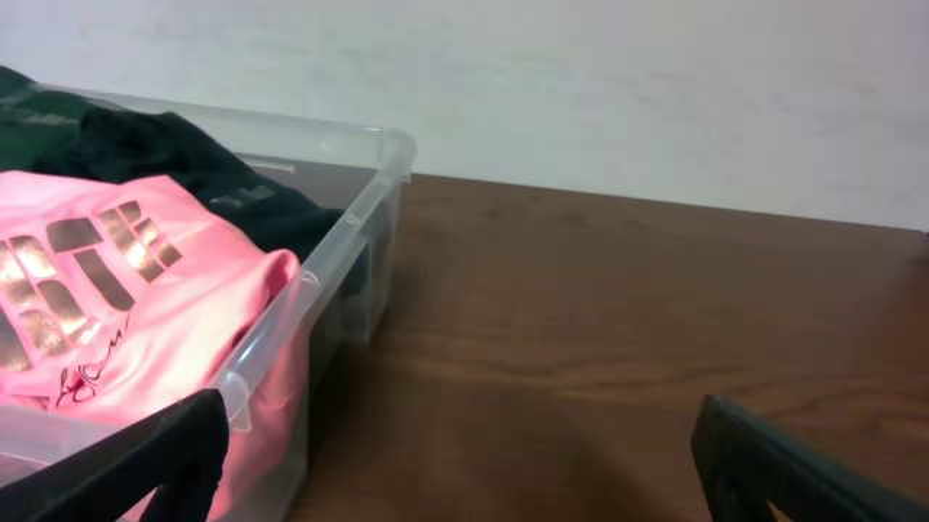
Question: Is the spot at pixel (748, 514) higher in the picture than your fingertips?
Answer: no

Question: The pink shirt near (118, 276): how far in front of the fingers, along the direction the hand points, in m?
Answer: 0.115

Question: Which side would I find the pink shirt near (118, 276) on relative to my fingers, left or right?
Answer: left

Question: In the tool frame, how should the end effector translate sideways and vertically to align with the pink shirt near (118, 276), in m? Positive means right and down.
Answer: [-0.155, 0.023]

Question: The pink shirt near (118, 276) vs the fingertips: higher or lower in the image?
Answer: higher

